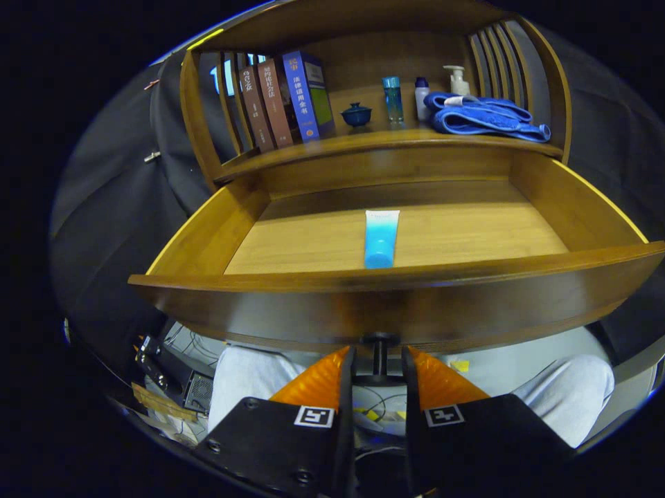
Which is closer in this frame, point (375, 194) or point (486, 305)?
point (486, 305)

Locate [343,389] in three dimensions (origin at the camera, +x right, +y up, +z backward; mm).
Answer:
(1, -73, -85)

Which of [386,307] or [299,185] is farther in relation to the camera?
[299,185]

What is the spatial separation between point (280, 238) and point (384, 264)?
0.17 metres

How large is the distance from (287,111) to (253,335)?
0.47 metres

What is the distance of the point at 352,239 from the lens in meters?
0.29

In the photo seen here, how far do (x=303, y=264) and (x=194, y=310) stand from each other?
0.482 ft

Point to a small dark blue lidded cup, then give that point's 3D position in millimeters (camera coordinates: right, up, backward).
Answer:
(357, 115), at (34, 327, -403)

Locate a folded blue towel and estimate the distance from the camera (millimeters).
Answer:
[483, 117], 204 millimeters

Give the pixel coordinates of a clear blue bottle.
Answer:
[392, 98]

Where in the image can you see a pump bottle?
(456, 79)

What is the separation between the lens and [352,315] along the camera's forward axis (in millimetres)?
115

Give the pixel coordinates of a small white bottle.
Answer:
[419,96]

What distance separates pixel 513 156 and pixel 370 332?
39.9 centimetres

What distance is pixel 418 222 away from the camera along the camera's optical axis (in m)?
0.28

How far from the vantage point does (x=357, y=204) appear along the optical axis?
0.35 meters

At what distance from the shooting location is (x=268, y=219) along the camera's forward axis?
0.39m

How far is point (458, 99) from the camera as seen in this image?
215 millimetres

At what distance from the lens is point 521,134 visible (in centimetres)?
19.6

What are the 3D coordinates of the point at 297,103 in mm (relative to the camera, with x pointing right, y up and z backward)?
(-93, 341, -372)

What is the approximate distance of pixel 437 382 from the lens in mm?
78

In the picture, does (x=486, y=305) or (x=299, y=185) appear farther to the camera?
(x=299, y=185)
